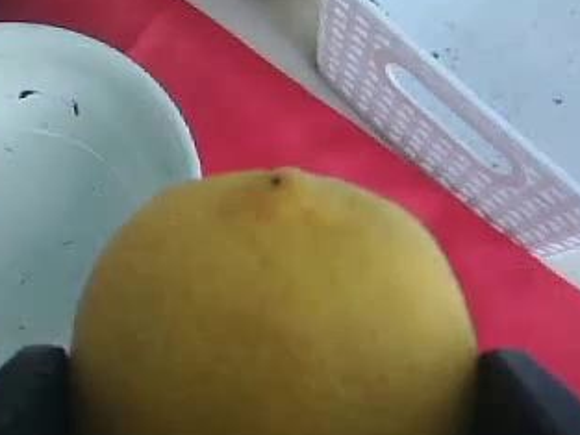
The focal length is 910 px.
Query: What distance is there between point column 321, row 361 and point column 532, row 110 (cm)?
Result: 29.3
Query: If I drew a straight line from point column 290, row 432 to point column 67, row 69, how long would it be (cm)?
Result: 24.5
Query: depth from camera for point column 290, row 432
(in cm)
Result: 9.8
Query: Who is nearer to the camera, point column 453, row 291 or point column 67, row 69?
Result: point column 453, row 291
Query: Checking: how far is point column 453, row 291 from point column 45, row 280 (cm)?
Result: 24.0
Query: Work out how far point column 45, row 280 is from the camera's viewpoint. (in cm)
Result: 32.9
Query: i need the depth for point column 321, row 361
(in cm)
Result: 10.0
Query: How far does the camera sit from point column 195, row 434 (cm)?
Result: 10.0
